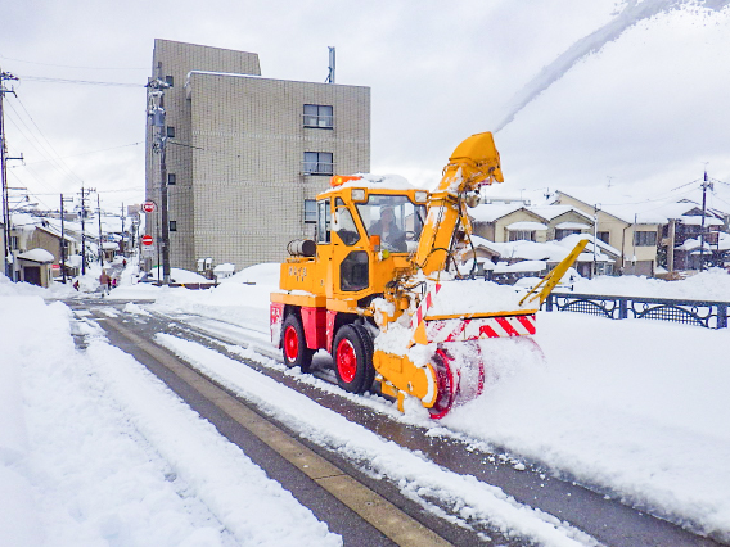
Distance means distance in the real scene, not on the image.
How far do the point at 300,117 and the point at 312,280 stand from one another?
23.2 meters

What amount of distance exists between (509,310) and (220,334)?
819cm

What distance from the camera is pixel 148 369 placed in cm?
840

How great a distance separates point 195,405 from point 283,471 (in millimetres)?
2394

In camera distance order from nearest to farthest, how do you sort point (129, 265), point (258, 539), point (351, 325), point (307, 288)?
point (258, 539) < point (351, 325) < point (307, 288) < point (129, 265)

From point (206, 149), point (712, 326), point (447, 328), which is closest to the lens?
point (447, 328)

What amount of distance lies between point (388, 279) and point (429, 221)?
102cm

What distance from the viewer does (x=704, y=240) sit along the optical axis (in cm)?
3978

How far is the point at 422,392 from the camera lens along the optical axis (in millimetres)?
5660

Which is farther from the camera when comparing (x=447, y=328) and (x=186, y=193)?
(x=186, y=193)

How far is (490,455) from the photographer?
4.75 m

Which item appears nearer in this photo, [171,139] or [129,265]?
[171,139]

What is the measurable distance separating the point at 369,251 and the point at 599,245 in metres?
34.6

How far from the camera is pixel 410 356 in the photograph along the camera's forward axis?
5.76 m

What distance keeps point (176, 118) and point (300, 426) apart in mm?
27904

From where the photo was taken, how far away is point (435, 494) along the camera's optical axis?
3.98 metres

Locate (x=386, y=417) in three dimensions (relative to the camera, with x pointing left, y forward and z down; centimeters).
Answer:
(-24, 577, 165)

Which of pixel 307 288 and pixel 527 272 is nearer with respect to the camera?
pixel 307 288

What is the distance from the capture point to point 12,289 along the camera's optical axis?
1040 inches

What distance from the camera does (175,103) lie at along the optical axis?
29250 mm

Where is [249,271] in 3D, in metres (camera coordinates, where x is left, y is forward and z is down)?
(5.95, 26.25, -0.10)

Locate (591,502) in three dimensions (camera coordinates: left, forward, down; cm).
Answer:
(-173, 387, 175)

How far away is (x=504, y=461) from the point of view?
4609 mm
